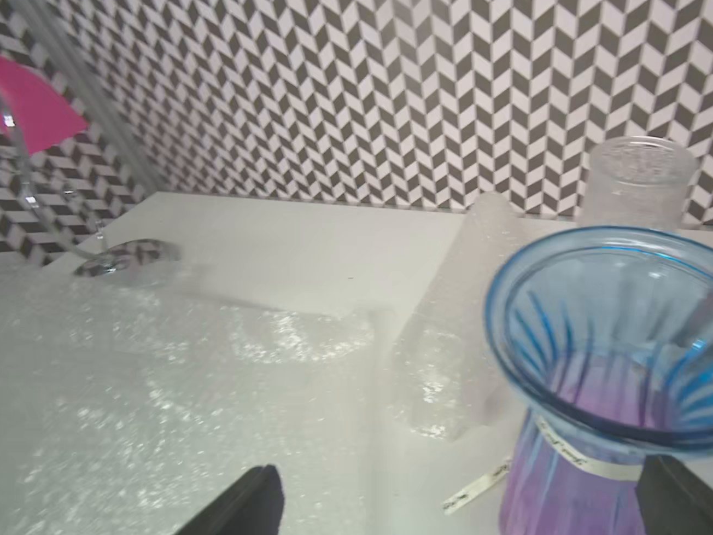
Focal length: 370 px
Prompt: Tell me: the surface at (82, 433) or the surface at (68, 85), which is nearer the camera?
Response: the surface at (82, 433)

Prompt: What's the z-distance of the surface at (143, 271) from the camera in centimetres?
Response: 60.6cm

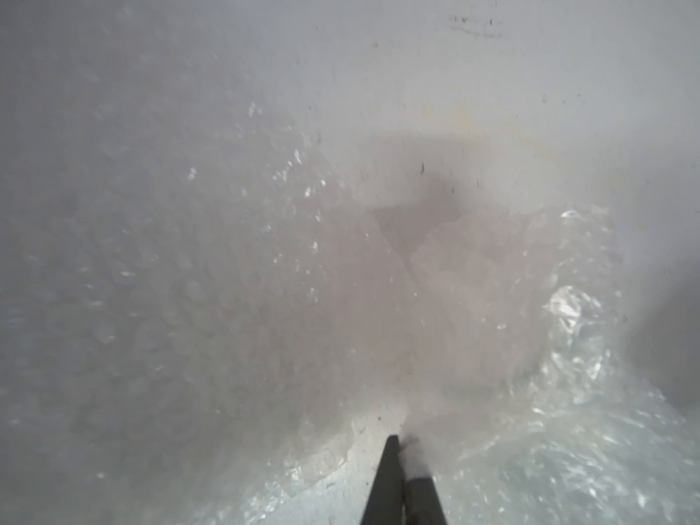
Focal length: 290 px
Prompt: Tell me: the surface at (361, 71) or the surface at (146, 494), which is nearer the camera?
Response: the surface at (146, 494)

Prompt: What's the z-distance of the surface at (293, 434) from the camera in centimetres?
Response: 13.1cm

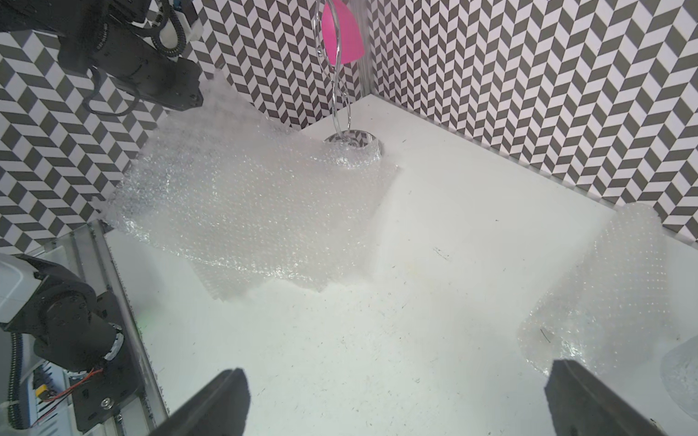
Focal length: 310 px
Prompt: Tell me: the surface at (506, 247) or the surface at (514, 322), which is nearer the camera?
Response: the surface at (514, 322)

Prompt: What's the z-distance of the surface at (466, 398) from the camera in centimetres?
Response: 36.5cm

